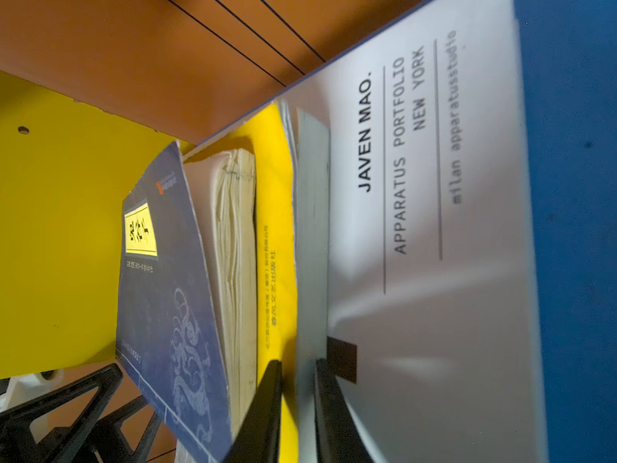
Operator: If the gripper pulled the large white book at 436,281 sideways toward itself, which way would the large white book at 436,281 slide, right or left, from the camera's view?
Robot: left
Operator: Of the yellow book at 276,260 or the large white book at 436,281, which would a right-moving sweep hit last?
Robot: the large white book
